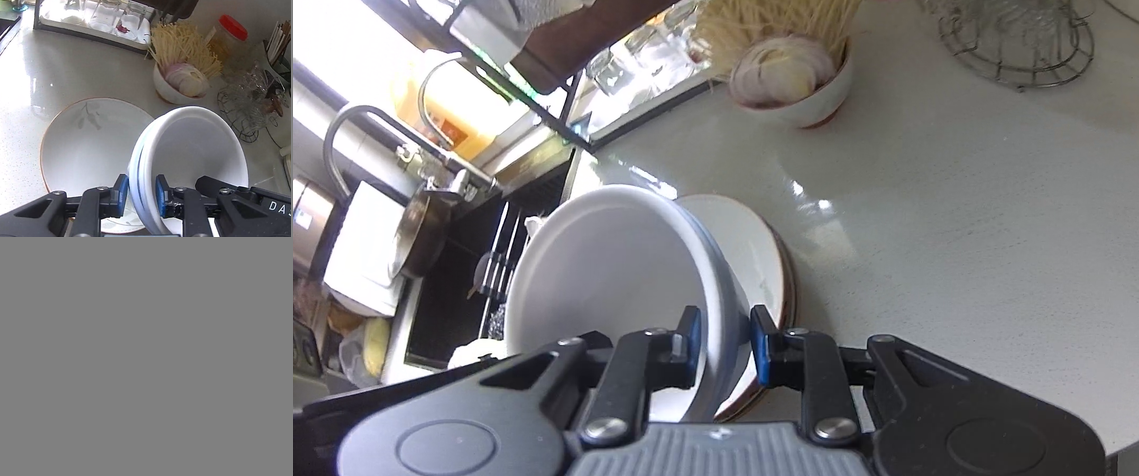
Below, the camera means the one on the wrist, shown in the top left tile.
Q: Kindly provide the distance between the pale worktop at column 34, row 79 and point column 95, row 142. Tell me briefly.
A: Around 0.165 metres.
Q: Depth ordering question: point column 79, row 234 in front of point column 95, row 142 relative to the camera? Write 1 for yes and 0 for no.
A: 1
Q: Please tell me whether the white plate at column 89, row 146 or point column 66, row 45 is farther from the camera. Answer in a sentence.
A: Point column 66, row 45 sits farther back.
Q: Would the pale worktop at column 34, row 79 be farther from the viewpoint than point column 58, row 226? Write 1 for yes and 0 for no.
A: 1
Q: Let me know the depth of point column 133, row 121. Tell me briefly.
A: About 0.312 metres.
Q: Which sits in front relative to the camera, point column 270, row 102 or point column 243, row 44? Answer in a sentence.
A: I'd say point column 270, row 102.
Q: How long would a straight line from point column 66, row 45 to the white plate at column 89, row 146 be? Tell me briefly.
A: Around 0.238 metres.
